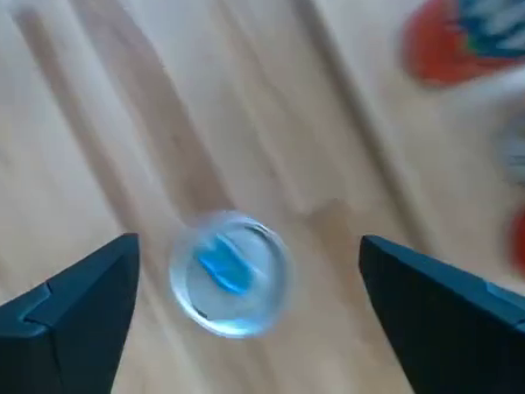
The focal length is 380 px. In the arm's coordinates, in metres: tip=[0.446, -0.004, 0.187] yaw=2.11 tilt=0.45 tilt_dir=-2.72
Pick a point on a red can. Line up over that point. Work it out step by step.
Red can: at (499, 20)
Where the gripper would land: (224, 230)
Error right in the image: about 0.142 m
Error up in the image: about 0.114 m
Image right, in the arm's axes = (cos(yaw), sin(yaw)) = (cos(2.11), sin(2.11)) = (-0.513, 0.858)
Image up, in the arm's axes = (-sin(yaw), cos(yaw)) = (-0.858, -0.513)
Move = error right * image right + error up * image up = 0.142 * (-0.513, 0.858) + 0.114 * (-0.858, -0.513) = (-0.171, 0.063) m
Goal = tip + move = (0.446, -0.004) + (-0.171, 0.063) = (0.275, 0.059) m
Distance to move = sqrt((-0.171)^2 + 0.063^2) = 0.182 m
Lined up to begin with (within 0.02 m)? 0.182 >= 0.02, so no
